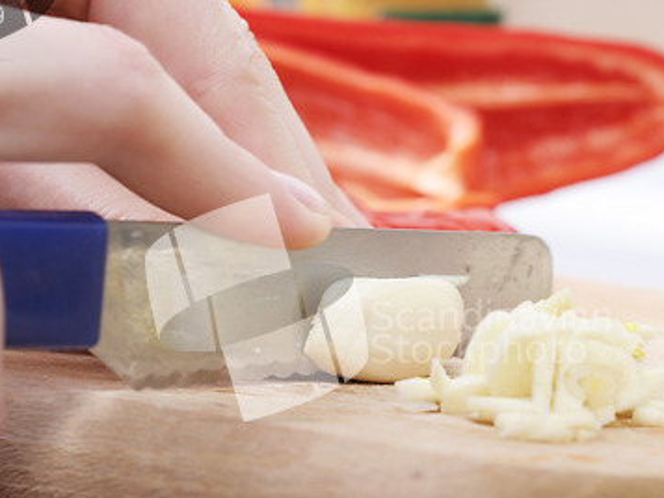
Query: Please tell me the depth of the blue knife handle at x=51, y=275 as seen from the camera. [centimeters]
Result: Approximately 25.9 centimeters.
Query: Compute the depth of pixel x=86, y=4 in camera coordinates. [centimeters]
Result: Approximately 32.5 centimeters.
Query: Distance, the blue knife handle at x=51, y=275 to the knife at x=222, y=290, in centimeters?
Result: Approximately 4.7 centimeters.
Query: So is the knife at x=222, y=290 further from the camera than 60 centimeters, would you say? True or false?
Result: False.
